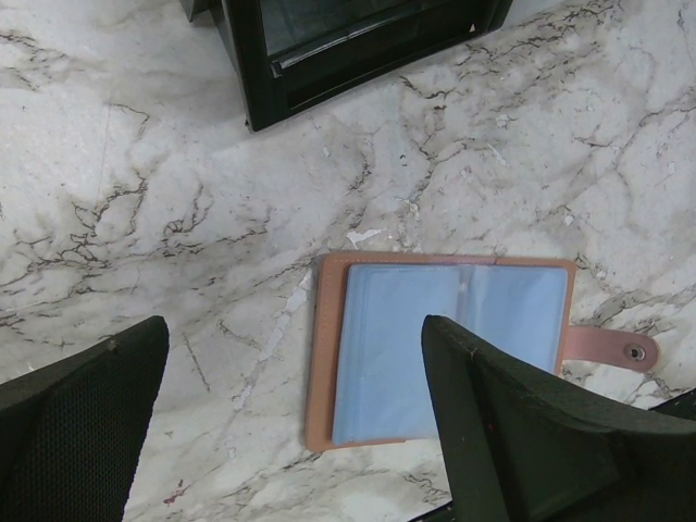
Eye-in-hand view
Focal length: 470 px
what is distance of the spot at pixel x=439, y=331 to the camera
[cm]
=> 13.2 cm, roughly.
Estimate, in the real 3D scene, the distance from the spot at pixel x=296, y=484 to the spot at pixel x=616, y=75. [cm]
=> Looks like 28.7 cm.
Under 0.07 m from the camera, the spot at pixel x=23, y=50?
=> no
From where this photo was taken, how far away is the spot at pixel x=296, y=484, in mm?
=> Depth: 247 mm.
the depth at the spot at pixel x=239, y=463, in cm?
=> I'd say 23.3 cm.
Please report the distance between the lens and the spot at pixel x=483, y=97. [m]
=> Looks like 0.247 m.
